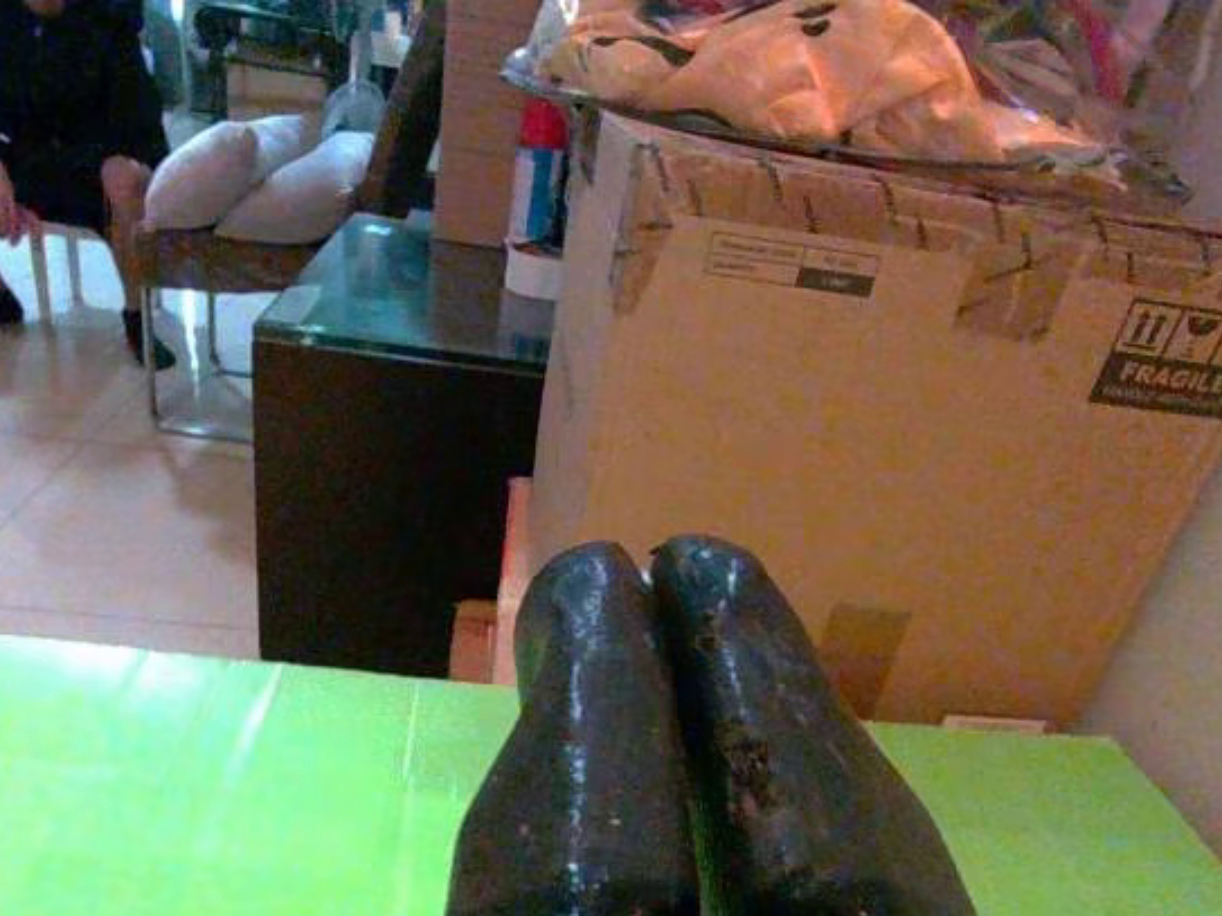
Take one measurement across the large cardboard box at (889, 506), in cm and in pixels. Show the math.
Physical size ≈ 26.1 cm
Endpoints: (853, 699), (949, 188)
Size in the image = √((949 − 853)² + (699 − 188)²) = 520 px
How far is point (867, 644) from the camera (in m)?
0.481
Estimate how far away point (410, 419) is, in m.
0.826
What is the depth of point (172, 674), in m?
0.406
